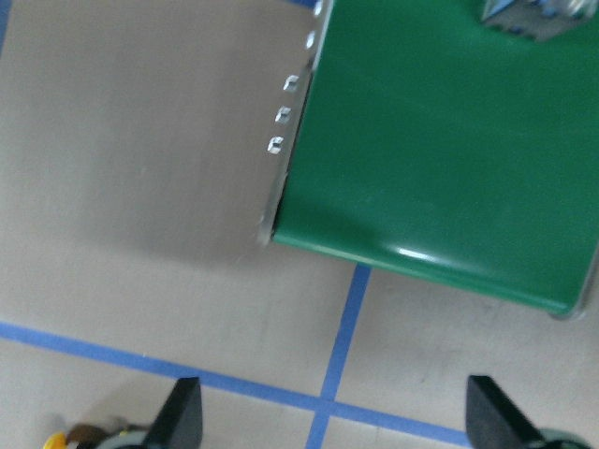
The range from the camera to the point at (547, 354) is 0.285 m.
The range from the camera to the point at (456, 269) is 0.200 m.
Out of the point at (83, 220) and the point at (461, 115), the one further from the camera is the point at (83, 220).
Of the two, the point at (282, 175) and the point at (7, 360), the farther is the point at (7, 360).
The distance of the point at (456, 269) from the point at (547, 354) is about 0.140 m.
